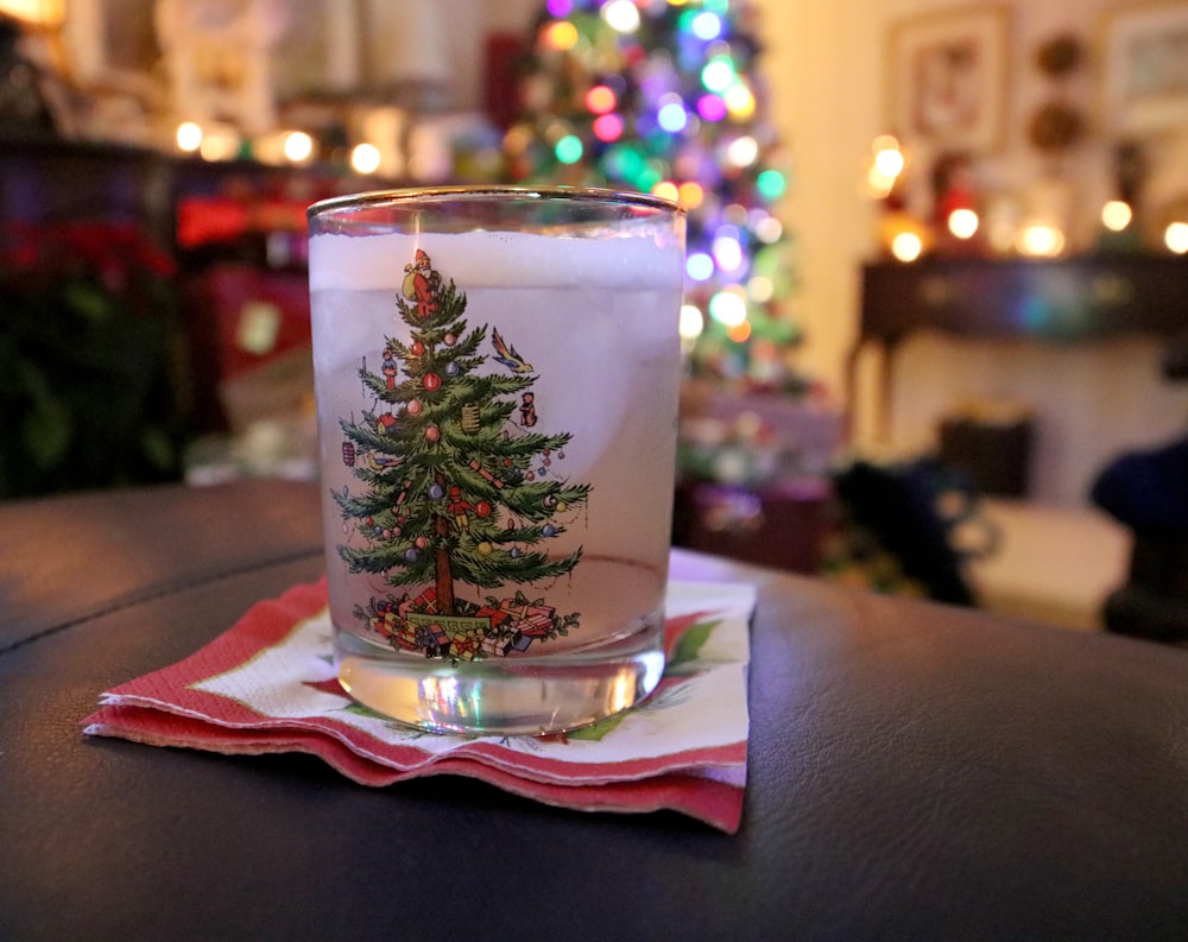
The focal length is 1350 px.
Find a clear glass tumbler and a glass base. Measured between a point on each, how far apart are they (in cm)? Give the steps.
Clear glass tumbler: pixel (499, 449), depth ~ 28.9 cm
Glass base: pixel (504, 686), depth ~ 29.5 cm
Gap in the image plane ~ 5.2 cm
Depth gap = 29.5 - 28.9 = 0.6 cm
Straight-line distance = sqrt(gap in the image plane**2 + depth gap**2) = sqrt(5.2**2 + 0.6**2) = 5.2 cm
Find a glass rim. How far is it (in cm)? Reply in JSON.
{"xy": [491, 195], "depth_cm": 28.8}
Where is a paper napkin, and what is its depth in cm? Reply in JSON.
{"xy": [380, 751], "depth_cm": 28.5}
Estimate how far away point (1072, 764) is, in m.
0.295
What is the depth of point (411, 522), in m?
0.296
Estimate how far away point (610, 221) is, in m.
0.304
